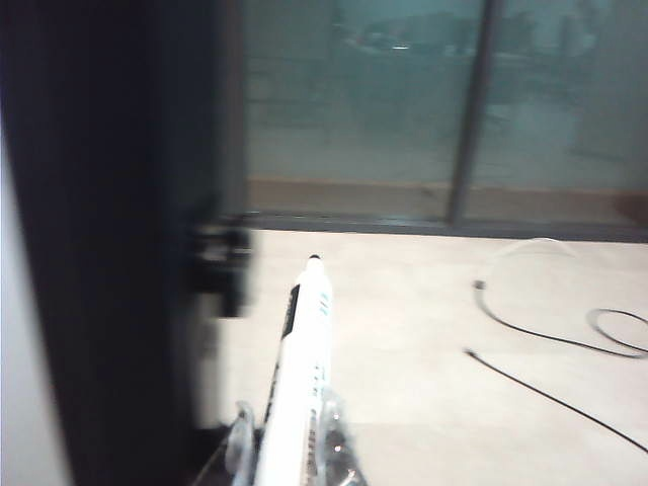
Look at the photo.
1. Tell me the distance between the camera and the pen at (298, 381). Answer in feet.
That's 0.4 ft.
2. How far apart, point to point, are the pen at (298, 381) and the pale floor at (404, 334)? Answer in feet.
Best guess: 4.9 ft.
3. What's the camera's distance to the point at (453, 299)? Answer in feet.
The point at (453, 299) sits about 5.9 ft away.
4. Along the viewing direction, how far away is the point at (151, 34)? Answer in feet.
0.2 ft.
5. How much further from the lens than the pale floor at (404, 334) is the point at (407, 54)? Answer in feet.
It's 1.0 ft deeper.
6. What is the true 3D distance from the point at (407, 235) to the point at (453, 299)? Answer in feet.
Best guess: 1.9 ft.
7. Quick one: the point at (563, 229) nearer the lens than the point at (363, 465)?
no
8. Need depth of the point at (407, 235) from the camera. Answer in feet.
7.5 ft from the camera.
